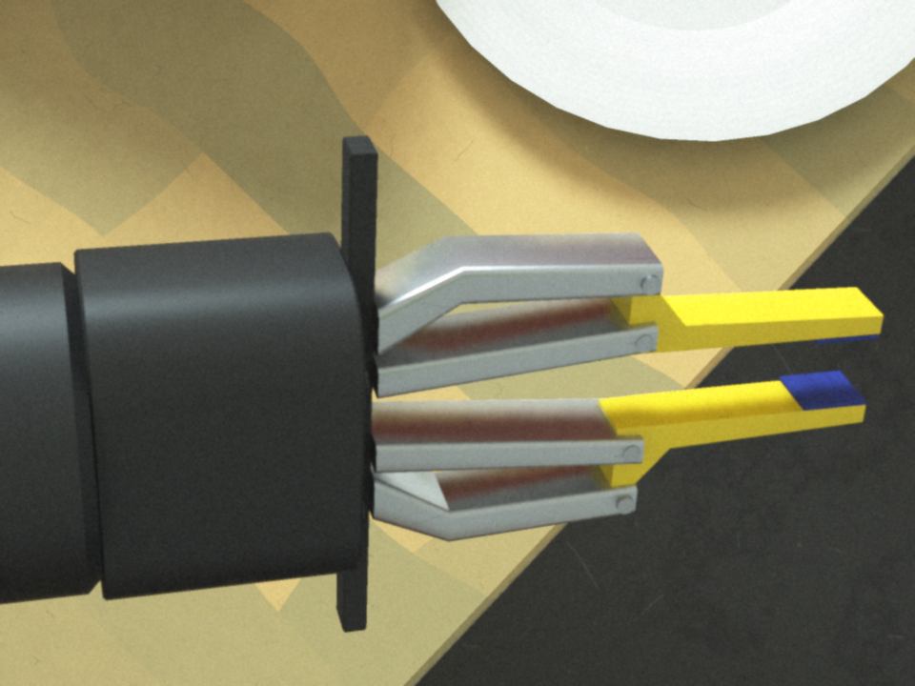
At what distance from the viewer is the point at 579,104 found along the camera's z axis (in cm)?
62.1

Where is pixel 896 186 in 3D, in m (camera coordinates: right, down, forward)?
(0.339, -0.121, 1.289)

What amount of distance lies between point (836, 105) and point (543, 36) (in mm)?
112

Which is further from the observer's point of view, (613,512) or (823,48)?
(823,48)

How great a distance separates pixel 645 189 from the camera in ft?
2.07

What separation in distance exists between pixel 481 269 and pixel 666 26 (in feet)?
1.01

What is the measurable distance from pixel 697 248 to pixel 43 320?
1.107 ft

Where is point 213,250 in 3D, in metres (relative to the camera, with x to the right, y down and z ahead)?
(-0.053, -0.020, 0.361)

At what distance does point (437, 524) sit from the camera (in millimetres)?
392

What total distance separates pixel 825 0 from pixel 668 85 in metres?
0.07

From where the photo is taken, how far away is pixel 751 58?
2.074 ft

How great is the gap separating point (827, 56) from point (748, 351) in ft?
2.11

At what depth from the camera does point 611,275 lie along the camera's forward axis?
370mm

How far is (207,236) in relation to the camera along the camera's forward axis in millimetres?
624

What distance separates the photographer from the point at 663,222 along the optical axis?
0.63 metres

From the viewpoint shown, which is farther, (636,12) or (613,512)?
(636,12)

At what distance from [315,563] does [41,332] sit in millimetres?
81

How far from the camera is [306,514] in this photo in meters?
0.36

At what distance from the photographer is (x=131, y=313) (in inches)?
13.33

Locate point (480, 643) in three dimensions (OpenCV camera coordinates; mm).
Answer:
(17, 218, 1207)
